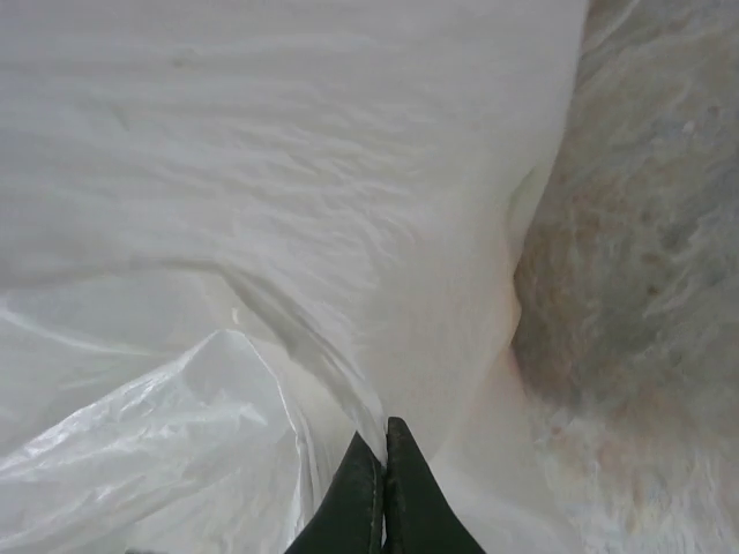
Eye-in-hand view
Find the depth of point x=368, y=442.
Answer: about 8.0 cm
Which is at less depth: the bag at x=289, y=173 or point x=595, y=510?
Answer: point x=595, y=510
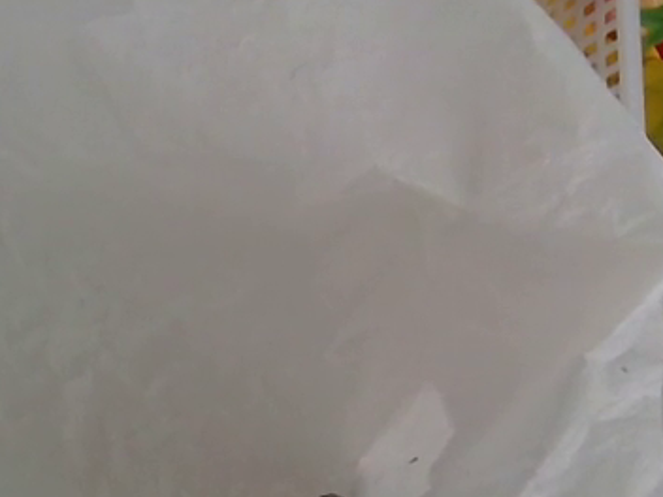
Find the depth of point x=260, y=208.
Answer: about 27.2 cm
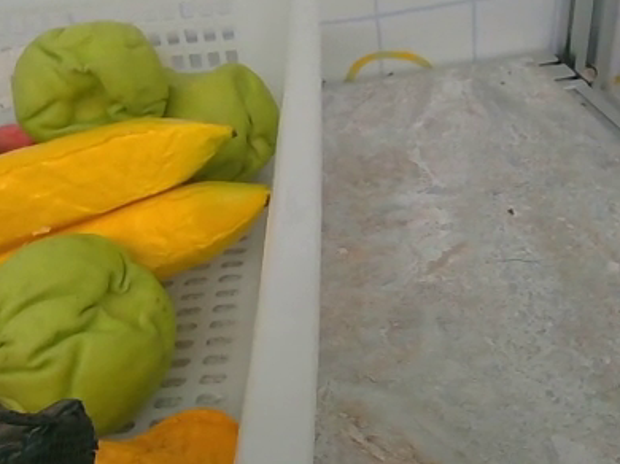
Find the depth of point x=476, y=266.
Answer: about 28.9 cm
